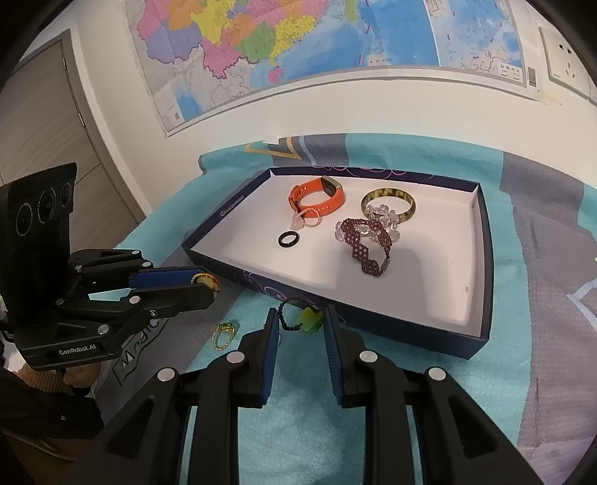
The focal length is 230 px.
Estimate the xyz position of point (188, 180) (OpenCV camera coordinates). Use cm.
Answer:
(-40.5, -28.3, 73.0)

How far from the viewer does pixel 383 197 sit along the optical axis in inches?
10.00

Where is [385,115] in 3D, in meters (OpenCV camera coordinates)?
(0.131, -0.219, 0.282)

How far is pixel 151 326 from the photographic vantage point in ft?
0.672

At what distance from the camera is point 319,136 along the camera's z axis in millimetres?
360

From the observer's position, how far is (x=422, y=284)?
0.162 metres

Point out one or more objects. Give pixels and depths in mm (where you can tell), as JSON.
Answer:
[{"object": "pink ring", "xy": [308, 220]}, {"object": "green pendant", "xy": [310, 322], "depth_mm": 122}]

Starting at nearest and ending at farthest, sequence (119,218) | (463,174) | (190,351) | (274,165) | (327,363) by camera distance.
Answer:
(327,363), (190,351), (463,174), (274,165), (119,218)

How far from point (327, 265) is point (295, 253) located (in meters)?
0.038

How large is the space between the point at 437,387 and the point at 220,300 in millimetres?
197

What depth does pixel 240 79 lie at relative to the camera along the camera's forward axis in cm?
34.5

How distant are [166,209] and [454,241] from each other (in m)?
0.516

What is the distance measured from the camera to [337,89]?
0.948 feet

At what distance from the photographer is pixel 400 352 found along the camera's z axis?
132 millimetres

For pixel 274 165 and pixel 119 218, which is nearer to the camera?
pixel 274 165

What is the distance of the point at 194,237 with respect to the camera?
25.6cm

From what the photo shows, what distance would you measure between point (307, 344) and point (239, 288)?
3.57 inches

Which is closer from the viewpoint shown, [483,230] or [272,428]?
[272,428]
